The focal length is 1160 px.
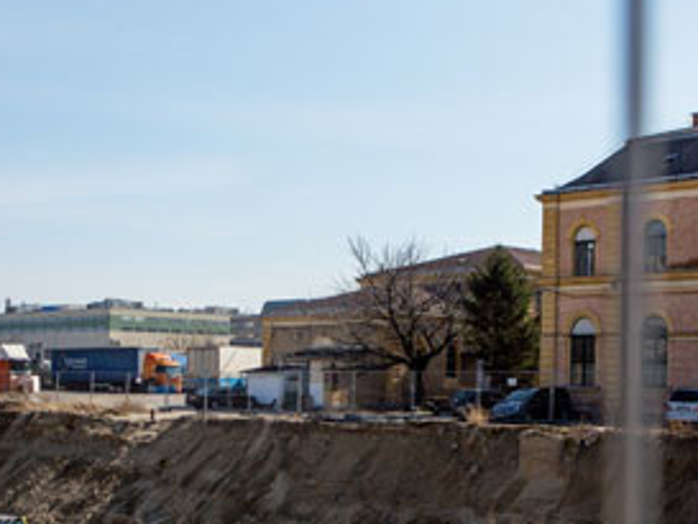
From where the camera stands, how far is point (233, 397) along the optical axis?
46.7 meters

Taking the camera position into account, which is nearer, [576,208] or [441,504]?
[441,504]

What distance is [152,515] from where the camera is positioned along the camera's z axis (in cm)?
3264

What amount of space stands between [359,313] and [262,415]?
20444mm

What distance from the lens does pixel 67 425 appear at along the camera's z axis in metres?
39.6

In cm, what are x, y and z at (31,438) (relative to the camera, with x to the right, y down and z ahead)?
(-1107, 617, 4035)

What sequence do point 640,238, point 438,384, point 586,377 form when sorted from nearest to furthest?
point 640,238 < point 586,377 < point 438,384

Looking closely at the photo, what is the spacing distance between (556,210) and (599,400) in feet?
26.4

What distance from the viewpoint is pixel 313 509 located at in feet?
97.8

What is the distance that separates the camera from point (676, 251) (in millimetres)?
41379

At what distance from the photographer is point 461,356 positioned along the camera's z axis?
51.7m

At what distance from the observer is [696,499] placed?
82.5 ft

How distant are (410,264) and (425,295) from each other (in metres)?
2.83

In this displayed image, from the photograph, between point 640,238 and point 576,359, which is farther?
point 576,359

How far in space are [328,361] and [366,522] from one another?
2616cm

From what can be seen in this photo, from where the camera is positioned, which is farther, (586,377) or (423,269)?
(423,269)

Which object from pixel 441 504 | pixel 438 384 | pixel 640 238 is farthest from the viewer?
pixel 438 384

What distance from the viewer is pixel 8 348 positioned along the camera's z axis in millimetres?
71565

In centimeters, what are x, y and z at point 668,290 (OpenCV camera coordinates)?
(1092, 98, 3977)

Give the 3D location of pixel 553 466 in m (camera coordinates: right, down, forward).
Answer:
(4.83, 4.84, 27.17)

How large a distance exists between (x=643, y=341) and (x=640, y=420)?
16 centimetres

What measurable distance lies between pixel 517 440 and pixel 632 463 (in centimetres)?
2657

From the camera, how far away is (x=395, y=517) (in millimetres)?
28098
